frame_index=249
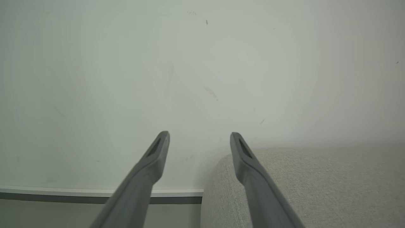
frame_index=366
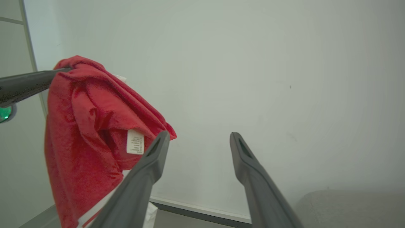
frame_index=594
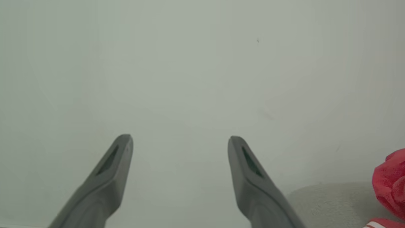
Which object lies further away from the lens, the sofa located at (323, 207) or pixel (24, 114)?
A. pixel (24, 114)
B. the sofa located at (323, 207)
A

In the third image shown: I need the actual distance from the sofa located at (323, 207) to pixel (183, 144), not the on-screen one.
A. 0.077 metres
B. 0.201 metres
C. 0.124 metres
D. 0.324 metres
D

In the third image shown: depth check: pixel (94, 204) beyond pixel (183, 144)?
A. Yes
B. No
B

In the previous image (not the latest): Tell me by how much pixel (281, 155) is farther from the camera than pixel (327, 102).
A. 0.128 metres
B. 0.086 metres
B

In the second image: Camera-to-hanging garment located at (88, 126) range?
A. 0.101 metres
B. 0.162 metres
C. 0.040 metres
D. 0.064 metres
B

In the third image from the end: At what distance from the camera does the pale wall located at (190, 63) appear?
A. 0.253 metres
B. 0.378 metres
B

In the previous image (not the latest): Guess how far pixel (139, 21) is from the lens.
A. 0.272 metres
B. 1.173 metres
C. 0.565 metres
C

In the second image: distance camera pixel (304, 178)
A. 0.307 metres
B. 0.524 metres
B

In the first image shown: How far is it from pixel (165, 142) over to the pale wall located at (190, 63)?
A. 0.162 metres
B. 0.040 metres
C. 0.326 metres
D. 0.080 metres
C

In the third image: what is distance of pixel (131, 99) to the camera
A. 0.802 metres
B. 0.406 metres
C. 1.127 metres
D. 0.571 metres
D

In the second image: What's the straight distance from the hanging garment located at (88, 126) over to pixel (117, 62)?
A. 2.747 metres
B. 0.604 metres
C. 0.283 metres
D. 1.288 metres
B

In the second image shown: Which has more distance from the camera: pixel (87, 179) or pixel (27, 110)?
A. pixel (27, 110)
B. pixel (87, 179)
A

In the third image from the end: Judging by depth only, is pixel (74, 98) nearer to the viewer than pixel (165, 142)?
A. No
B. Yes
A

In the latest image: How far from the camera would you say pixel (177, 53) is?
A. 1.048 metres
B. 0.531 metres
B

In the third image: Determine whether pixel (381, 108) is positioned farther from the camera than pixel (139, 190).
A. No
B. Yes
A

